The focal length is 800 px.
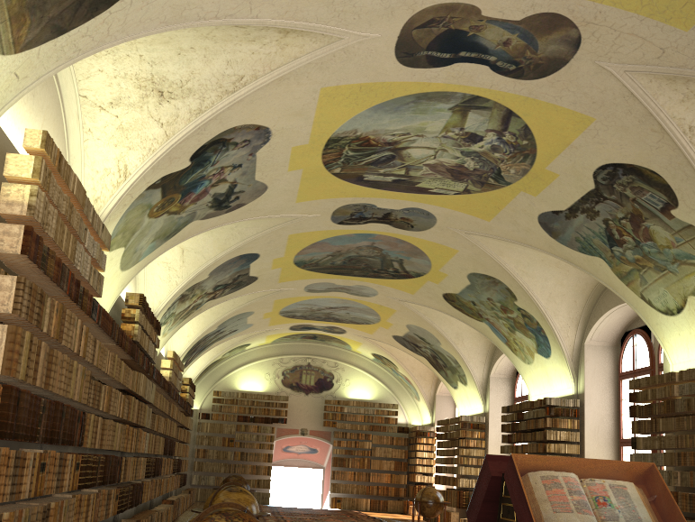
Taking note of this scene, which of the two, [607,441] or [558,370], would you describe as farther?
[558,370]

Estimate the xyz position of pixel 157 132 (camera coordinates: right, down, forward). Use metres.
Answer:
(-2.69, -1.81, 11.37)

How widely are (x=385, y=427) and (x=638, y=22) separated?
1108 inches

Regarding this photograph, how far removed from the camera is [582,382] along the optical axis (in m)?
20.2

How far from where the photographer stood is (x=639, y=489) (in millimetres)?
6360

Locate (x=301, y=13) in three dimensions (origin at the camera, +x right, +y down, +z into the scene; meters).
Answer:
(-0.56, -2.96, 9.68)

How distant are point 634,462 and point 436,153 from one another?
8.91 metres

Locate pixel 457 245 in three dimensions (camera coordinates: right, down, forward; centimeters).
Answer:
(268, -37, 1950)

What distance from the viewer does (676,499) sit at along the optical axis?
13.6 m

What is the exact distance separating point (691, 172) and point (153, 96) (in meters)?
8.09

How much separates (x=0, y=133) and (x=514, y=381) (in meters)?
22.5

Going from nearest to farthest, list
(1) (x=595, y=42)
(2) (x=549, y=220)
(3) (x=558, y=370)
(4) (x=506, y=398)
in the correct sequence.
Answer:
(1) (x=595, y=42) → (2) (x=549, y=220) → (3) (x=558, y=370) → (4) (x=506, y=398)

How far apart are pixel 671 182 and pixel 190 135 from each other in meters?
7.56

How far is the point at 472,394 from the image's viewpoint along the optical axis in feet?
94.6

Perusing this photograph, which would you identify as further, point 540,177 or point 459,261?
point 459,261

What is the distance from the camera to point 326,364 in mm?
37233

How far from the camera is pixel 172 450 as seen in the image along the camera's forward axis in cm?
2459

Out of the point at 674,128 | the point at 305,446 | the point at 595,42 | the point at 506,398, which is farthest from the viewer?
the point at 305,446

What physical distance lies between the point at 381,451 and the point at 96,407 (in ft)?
84.2

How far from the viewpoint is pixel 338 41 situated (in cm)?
1061

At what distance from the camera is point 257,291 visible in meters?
24.8

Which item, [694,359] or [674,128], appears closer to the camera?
[674,128]

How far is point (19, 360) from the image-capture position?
24.3 ft
